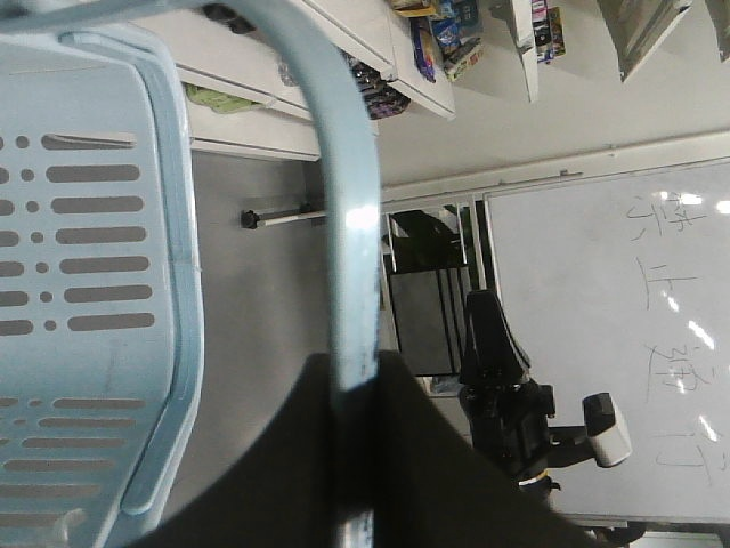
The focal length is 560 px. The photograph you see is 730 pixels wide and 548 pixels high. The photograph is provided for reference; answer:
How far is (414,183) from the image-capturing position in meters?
2.302

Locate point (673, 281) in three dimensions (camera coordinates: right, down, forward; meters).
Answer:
(1.004, 0.100, 1.762)

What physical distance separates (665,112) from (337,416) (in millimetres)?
2043

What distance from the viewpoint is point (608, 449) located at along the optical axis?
1.373ft

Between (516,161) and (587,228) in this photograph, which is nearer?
(587,228)

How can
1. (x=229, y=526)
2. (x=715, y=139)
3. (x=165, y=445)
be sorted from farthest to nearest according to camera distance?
1. (x=715, y=139)
2. (x=165, y=445)
3. (x=229, y=526)

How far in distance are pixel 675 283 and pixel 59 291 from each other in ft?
6.142

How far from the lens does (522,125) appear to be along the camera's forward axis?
214.1cm

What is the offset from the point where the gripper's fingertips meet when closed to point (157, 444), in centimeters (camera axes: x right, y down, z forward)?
(-9.2, 6.4, 15.2)

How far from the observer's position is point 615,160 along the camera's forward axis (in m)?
1.837

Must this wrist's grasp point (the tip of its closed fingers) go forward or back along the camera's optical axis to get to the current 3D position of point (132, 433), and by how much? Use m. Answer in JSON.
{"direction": "forward", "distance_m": 0.158}

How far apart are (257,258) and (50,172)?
1.670 m

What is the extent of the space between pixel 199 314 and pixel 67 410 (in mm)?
79

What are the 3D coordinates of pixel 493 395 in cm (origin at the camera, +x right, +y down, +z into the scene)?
(11.3, 11.5, 44.5)

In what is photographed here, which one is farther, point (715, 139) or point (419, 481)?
point (715, 139)

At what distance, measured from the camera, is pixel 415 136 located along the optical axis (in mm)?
2281

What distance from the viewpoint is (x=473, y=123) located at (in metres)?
2.203

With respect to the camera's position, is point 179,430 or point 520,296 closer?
point 179,430

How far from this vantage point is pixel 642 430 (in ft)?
6.034

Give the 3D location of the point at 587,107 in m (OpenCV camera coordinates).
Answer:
(0.786, -0.467, 1.872)

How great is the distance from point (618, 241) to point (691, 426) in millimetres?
632

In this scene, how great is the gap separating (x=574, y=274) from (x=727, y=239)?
1.452ft

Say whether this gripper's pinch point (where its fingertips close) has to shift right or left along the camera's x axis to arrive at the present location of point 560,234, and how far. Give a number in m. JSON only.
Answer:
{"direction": "right", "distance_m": 0.686}

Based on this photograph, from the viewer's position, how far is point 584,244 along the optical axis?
182.4cm

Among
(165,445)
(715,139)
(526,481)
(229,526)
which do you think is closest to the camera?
(229,526)

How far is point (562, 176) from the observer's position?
73.20 inches

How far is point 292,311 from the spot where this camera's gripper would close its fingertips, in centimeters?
205.4
